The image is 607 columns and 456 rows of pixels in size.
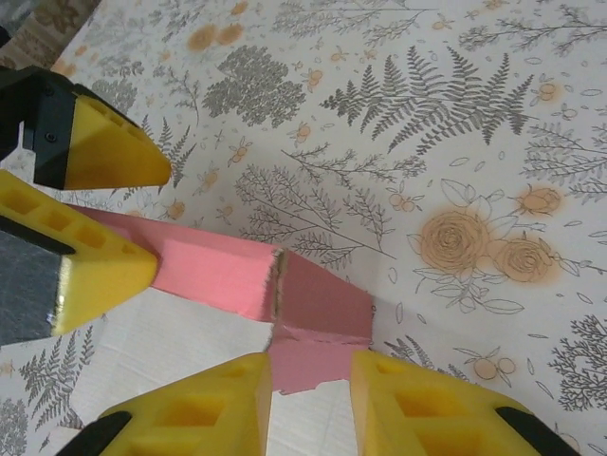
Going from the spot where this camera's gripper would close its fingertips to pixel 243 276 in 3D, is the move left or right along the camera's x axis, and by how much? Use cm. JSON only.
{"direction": "left", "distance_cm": 2.4}

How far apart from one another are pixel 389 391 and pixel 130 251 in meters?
0.111

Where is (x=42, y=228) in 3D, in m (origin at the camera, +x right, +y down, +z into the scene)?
(-0.084, 0.000, 0.117)

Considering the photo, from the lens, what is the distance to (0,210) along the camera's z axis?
11.1 centimetres

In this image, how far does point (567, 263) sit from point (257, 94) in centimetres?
28.7

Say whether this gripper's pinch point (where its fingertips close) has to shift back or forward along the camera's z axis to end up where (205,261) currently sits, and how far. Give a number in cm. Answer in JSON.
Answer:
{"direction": "forward", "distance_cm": 4.8}

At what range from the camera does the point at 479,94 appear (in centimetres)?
26.8

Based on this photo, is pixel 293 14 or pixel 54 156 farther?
pixel 293 14

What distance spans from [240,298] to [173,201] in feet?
0.798

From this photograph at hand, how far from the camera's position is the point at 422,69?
295 mm

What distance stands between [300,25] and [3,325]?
357mm

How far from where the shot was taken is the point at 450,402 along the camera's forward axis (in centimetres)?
6.9

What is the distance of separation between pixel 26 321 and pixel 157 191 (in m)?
0.255

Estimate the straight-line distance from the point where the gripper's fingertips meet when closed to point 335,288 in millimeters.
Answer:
89

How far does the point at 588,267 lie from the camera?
0.204 m

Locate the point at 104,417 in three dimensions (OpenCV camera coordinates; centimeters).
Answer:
(-3.4, 3.2, 6.2)

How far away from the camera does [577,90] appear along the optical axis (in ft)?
0.794

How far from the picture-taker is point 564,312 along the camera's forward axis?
0.200m

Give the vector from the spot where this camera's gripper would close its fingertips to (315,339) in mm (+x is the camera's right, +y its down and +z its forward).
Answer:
(3, 14, 70)

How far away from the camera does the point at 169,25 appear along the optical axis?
468mm

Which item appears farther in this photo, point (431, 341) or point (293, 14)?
point (293, 14)

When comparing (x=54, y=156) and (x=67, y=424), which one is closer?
(x=54, y=156)

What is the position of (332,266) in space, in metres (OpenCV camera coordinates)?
(0.018, 0.027, 0.262)

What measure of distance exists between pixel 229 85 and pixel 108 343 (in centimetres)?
26.9

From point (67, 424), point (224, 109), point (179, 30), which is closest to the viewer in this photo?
point (67, 424)

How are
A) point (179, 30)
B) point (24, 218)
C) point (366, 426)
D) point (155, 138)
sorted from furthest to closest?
point (179, 30), point (155, 138), point (24, 218), point (366, 426)

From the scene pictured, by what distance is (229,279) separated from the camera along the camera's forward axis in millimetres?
135
